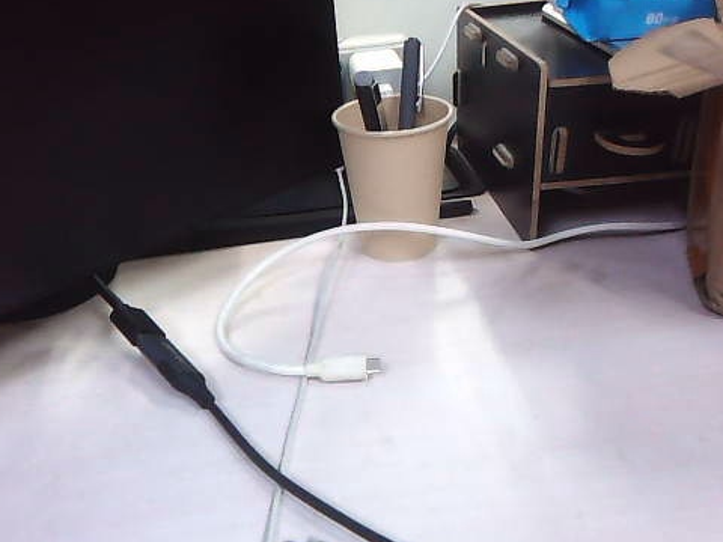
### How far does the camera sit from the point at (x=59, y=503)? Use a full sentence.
The range from the camera to the point at (x=59, y=503) is 0.295 meters.

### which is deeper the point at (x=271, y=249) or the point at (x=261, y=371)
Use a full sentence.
Between the point at (x=261, y=371) and the point at (x=271, y=249), the one that lies farther from the camera is the point at (x=271, y=249).

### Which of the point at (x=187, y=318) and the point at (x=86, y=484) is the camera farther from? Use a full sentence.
Checking the point at (x=187, y=318) against the point at (x=86, y=484), the farther from the camera turns out to be the point at (x=187, y=318).

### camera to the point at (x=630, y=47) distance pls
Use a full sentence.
In camera coordinates, the point at (x=630, y=47) has a depth of 0.375 meters.

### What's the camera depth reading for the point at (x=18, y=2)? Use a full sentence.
The point at (x=18, y=2) sits 0.307 meters from the camera.

